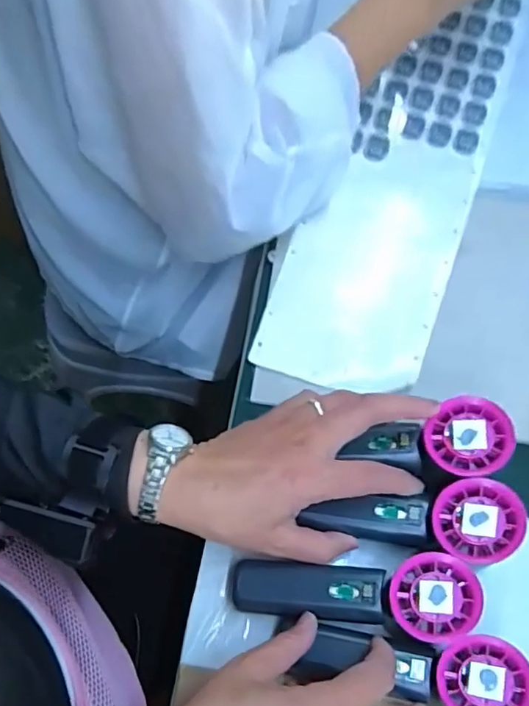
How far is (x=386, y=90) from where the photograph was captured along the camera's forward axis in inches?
23.78

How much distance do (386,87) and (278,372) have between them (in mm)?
280

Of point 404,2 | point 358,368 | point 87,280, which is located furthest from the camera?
point 87,280

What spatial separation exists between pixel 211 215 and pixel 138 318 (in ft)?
0.633

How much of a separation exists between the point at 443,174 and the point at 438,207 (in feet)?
0.116

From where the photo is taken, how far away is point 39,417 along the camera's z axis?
356 mm

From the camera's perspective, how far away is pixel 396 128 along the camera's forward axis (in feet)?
1.939

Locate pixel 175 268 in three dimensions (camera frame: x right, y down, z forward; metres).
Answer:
(-0.092, -0.069, 0.613)

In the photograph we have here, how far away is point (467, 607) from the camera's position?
1.126 ft

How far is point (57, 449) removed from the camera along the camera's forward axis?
0.354m

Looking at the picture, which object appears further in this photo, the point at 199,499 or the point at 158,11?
the point at 158,11

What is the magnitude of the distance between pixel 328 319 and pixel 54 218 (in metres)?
0.276

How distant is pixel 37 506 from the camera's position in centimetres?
35.7

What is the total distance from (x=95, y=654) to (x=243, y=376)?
0.249m

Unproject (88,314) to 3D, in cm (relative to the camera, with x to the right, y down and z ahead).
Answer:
(-19.4, -2.9, 64.6)

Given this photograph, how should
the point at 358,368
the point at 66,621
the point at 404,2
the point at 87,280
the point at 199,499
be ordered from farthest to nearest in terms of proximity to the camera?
the point at 87,280 → the point at 404,2 → the point at 358,368 → the point at 66,621 → the point at 199,499

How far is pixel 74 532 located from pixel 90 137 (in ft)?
0.982

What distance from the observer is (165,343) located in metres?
0.653

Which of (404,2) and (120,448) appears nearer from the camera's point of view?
(120,448)

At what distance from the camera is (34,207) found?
1.906ft

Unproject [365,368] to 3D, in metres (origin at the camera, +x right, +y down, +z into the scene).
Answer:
(0.076, 0.022, 0.477)

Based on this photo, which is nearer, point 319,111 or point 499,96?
point 319,111

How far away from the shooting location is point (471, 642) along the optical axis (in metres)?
0.336
